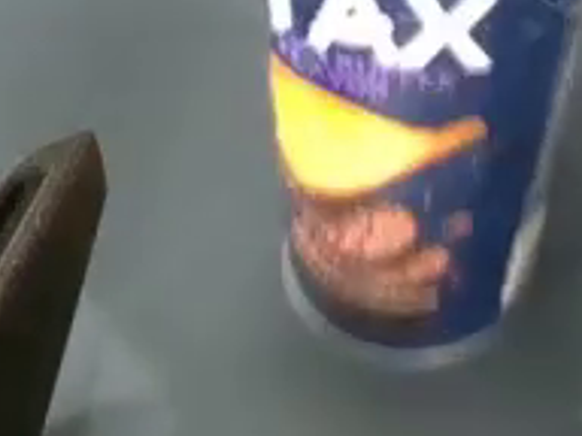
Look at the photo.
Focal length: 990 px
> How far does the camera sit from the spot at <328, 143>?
20.4 cm
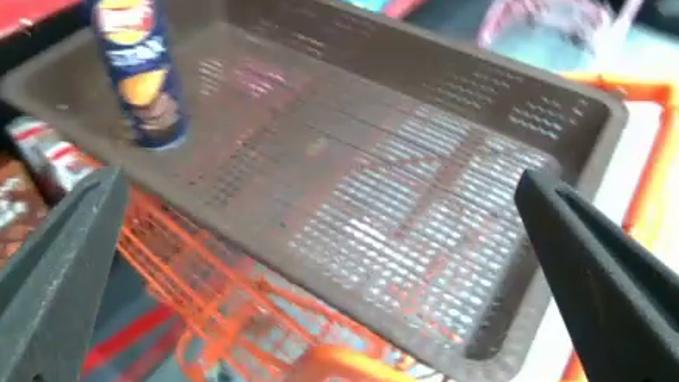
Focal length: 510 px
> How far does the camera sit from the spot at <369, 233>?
49.4 cm
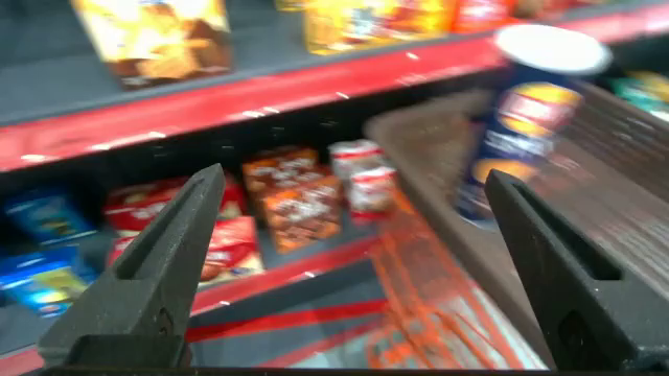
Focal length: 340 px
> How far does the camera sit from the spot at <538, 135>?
29.0 cm
